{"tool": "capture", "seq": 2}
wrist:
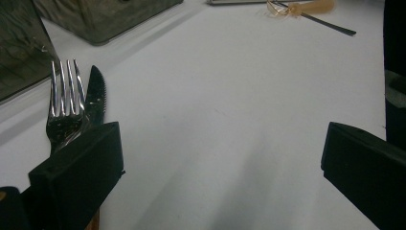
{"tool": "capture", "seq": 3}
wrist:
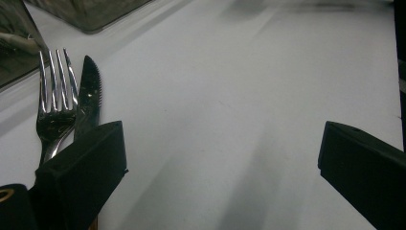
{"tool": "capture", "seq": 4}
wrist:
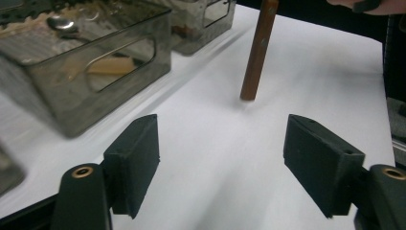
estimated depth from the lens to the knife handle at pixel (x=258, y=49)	196 millimetres
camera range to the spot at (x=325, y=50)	360 millimetres
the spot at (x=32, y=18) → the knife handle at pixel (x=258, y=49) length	353 millimetres
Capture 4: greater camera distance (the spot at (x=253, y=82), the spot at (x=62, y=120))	The spot at (x=253, y=82)
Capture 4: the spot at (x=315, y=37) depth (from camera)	392 millimetres
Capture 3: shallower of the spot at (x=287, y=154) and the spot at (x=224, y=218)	The spot at (x=224, y=218)
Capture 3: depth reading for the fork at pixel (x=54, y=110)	136 millimetres
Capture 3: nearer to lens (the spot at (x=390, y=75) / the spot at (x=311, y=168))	The spot at (x=311, y=168)
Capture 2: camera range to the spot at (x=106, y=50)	201 millimetres
